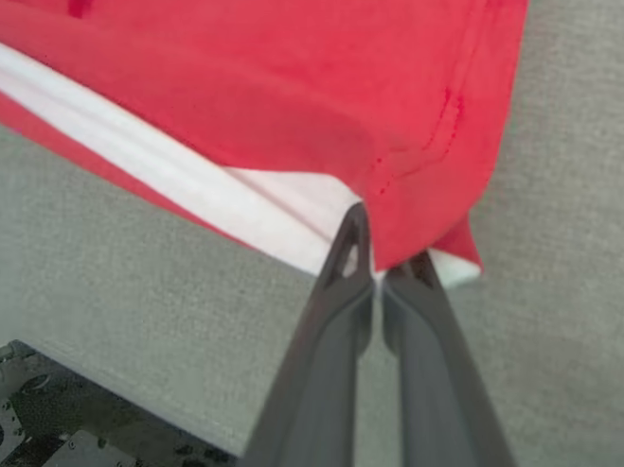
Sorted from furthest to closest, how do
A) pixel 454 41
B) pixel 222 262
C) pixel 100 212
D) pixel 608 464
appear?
pixel 100 212 > pixel 222 262 > pixel 454 41 > pixel 608 464

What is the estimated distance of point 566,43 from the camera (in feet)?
0.462

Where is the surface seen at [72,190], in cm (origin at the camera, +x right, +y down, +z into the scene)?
(-10.2, -1.9, 21.3)

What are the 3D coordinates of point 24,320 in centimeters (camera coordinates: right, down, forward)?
(-12.1, 3.6, 21.9)

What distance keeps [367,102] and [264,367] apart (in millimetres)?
101

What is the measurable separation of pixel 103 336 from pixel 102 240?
0.038 meters

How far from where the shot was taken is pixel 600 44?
13.7 cm

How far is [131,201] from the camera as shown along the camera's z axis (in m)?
0.200

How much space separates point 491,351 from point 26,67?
0.632 ft

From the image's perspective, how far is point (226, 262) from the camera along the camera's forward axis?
0.597ft

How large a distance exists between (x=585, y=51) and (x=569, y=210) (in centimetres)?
5.4

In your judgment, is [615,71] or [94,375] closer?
[615,71]

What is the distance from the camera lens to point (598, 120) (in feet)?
0.446

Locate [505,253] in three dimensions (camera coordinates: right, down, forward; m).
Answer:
(0.062, 0.007, 0.144)

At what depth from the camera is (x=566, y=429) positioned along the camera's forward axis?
13.5 centimetres

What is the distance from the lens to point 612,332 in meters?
0.131

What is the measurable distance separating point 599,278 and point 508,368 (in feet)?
0.131

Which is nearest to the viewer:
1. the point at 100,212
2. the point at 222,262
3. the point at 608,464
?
the point at 608,464

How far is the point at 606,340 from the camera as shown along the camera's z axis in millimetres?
132

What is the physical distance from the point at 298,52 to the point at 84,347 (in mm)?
145

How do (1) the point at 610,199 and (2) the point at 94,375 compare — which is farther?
(2) the point at 94,375

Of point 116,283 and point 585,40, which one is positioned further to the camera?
point 116,283

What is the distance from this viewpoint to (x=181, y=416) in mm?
185
